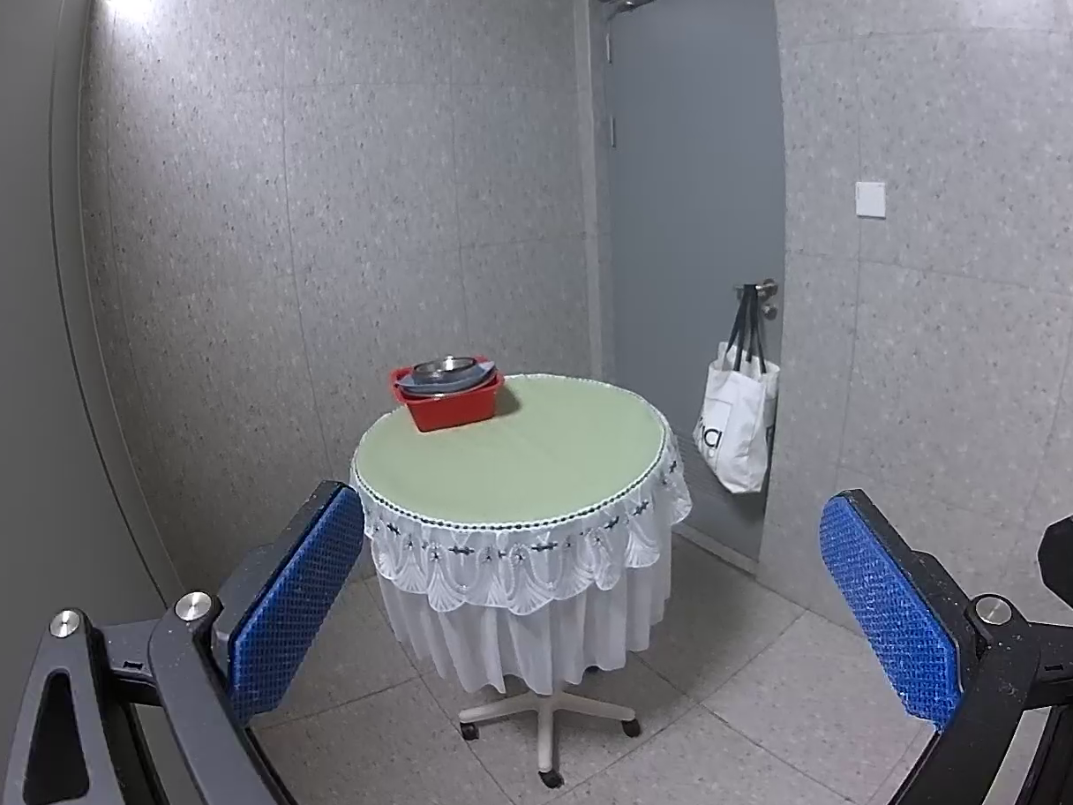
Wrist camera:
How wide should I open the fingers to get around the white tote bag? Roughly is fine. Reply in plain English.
The white tote bag is approximately 0.2 m in width.
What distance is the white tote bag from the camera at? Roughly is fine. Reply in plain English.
The white tote bag sits 1.6 m from the camera.
